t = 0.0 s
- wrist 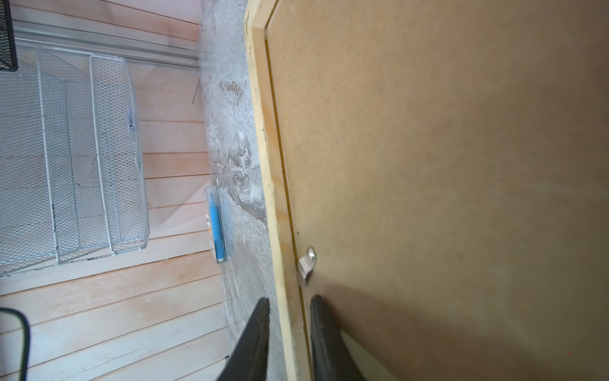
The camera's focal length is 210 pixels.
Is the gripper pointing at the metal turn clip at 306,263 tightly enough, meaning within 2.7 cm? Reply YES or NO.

YES

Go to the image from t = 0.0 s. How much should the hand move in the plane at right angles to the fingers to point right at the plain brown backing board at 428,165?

3.3 cm right, 7.0 cm up

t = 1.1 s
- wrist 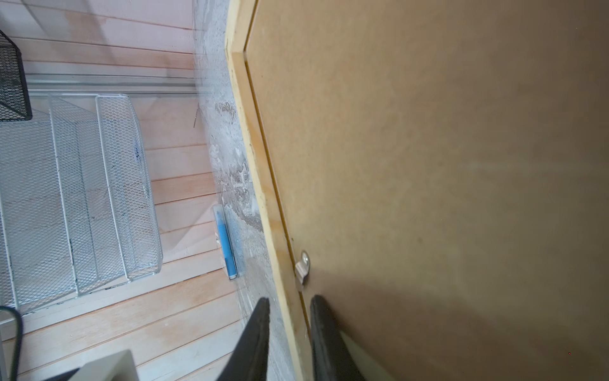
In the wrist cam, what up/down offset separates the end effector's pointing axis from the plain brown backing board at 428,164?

7.2 cm up

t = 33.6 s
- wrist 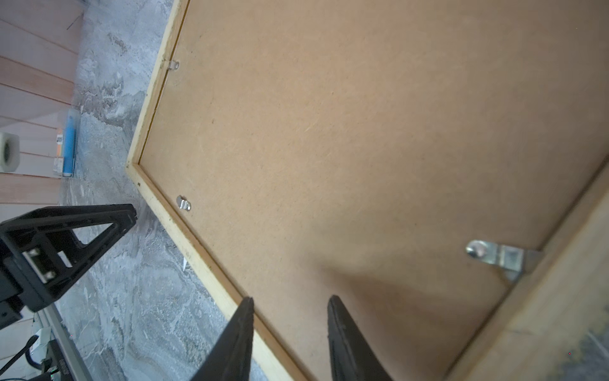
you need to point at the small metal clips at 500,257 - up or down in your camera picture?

Up

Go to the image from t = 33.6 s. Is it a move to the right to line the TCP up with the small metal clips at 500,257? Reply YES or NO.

YES

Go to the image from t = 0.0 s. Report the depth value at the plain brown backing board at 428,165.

4.9 cm

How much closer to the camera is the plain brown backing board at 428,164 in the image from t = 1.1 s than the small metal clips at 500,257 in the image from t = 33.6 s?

3.8 cm

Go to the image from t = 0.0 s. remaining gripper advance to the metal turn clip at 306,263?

1.1 cm

